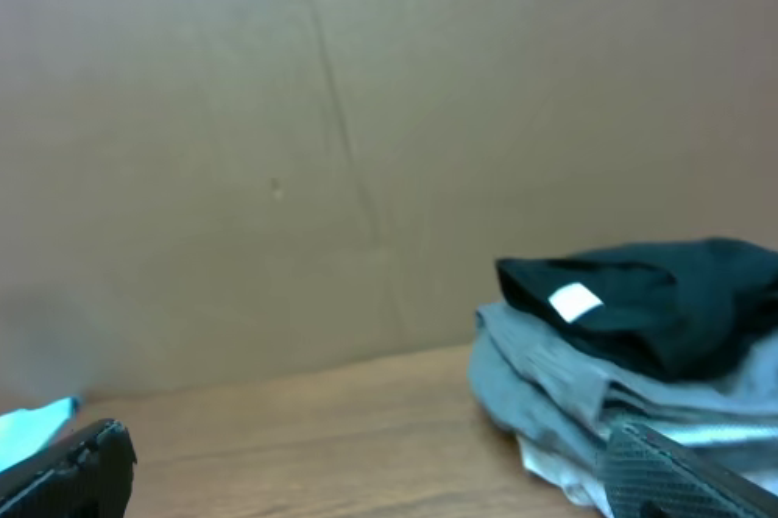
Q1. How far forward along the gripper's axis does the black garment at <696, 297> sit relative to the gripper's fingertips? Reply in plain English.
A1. Measured along the approach axis, the fingertips are short of the black garment by 25.6 centimeters.

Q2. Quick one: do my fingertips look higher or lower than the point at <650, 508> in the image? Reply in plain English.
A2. The fingertips are higher in the image.

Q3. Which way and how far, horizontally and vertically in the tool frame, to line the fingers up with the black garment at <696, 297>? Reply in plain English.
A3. To line the gripper up with the black garment at <696, 297> in its own frame, it should move 24.0 centimeters right and 10.5 centimeters down.

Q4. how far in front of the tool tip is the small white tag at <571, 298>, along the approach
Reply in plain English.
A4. The axial distance from the jaws to the small white tag at <571, 298> is 31.7 centimeters.

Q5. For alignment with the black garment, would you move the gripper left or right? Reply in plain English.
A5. To reach the black garment, the hand has to go right.

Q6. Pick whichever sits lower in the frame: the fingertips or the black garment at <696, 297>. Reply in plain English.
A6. The fingertips are lower in the frame.

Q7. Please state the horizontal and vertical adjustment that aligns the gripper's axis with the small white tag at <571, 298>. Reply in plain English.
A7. The sideways and vertical offset from the gripper's axis to the small white tag at <571, 298> is 17.5 centimeters right and 14.0 centimeters down.

